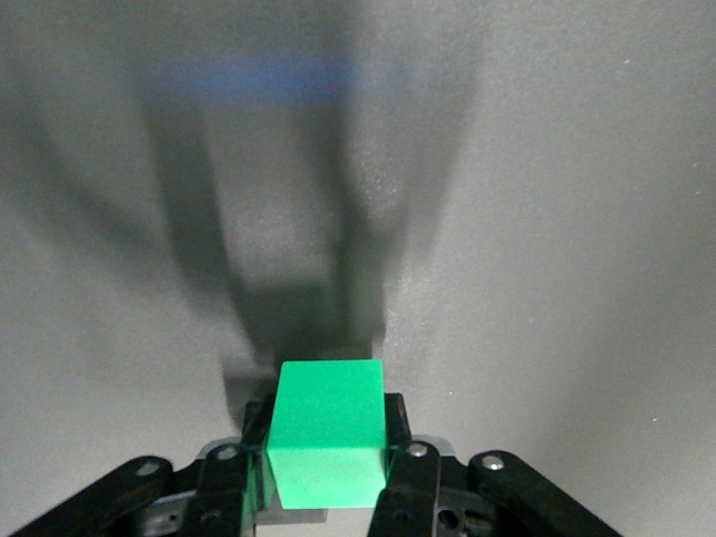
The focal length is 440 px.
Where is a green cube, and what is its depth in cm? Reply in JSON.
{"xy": [328, 431], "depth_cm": 12.9}
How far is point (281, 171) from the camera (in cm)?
12.3
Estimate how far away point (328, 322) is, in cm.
15.9
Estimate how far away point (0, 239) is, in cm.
12.8
